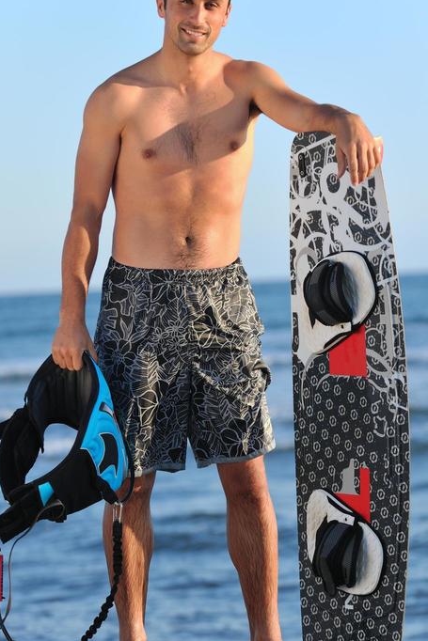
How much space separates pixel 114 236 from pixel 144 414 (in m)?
0.66

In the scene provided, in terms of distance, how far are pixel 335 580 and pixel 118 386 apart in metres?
0.95

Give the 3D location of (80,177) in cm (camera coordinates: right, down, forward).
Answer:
(-43, -46, 678)

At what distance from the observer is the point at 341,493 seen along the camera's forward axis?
6885 mm

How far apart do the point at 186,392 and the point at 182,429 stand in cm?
12

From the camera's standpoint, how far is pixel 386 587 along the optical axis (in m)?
6.67

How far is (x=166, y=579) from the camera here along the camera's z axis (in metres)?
10.9

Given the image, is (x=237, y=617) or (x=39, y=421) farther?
(x=237, y=617)

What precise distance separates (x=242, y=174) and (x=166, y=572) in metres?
4.60

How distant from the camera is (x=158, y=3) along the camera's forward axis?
6.93 meters

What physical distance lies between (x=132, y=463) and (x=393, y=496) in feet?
2.88

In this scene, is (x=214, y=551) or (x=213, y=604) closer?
(x=213, y=604)

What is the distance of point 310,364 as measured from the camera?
7076 millimetres

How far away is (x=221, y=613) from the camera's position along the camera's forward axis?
971 cm

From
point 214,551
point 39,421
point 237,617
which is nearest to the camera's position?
point 39,421

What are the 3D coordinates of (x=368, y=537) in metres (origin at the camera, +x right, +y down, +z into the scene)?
(0.49, 0.69, 6.76)

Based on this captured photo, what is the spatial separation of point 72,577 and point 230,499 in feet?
13.6

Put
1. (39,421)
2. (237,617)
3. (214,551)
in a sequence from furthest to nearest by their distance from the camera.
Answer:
(214,551) → (237,617) → (39,421)

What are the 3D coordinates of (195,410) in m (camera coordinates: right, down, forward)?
(-0.06, 0.29, 6.82)

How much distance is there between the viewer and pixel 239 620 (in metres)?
9.48

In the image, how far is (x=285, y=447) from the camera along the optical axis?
63.0 feet

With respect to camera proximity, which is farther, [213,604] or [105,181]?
[213,604]

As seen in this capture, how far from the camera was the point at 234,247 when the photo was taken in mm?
6996
